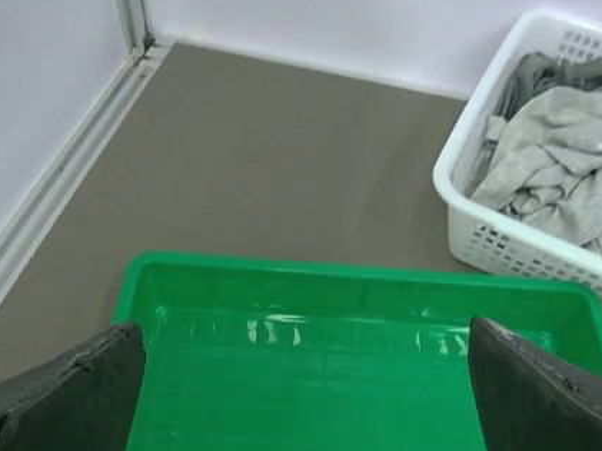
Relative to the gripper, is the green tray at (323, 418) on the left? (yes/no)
No.
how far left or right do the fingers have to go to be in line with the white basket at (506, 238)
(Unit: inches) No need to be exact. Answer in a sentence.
With respect to the gripper tips, the lateral displacement of the white basket at (506, 238) is 6 inches to the right.
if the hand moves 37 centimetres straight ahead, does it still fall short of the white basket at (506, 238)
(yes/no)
No.
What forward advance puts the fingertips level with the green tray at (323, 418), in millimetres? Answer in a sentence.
The approach-axis offset between the TCP and the green tray at (323, 418) is 103 millimetres.
